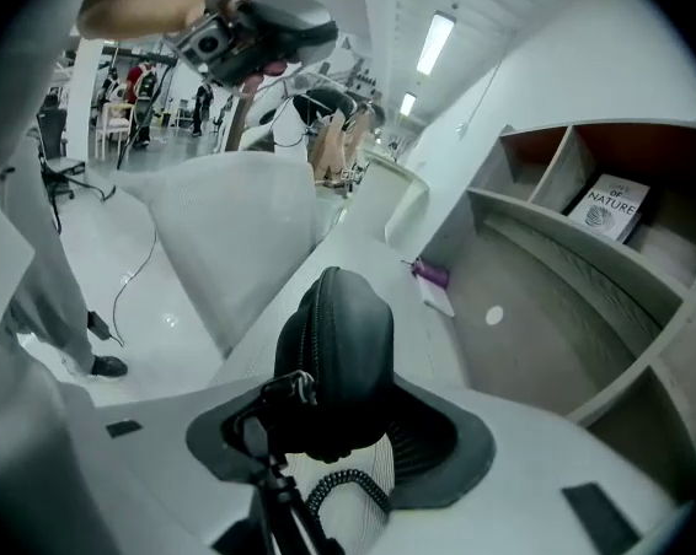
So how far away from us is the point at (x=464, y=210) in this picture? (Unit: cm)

55.9 cm

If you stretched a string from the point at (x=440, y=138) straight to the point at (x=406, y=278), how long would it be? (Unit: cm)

214.9 cm

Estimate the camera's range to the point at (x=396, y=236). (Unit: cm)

174.0 cm

